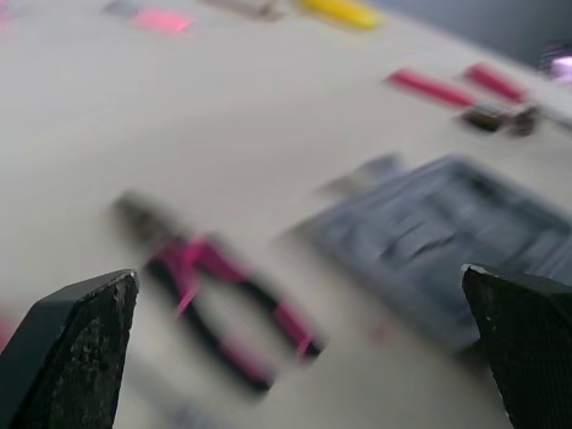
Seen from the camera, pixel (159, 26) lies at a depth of 59.1 cm.
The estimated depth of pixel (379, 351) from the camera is 24.4 cm.
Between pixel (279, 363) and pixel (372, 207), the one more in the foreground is pixel (279, 363).
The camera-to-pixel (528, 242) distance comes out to 34.7 cm.
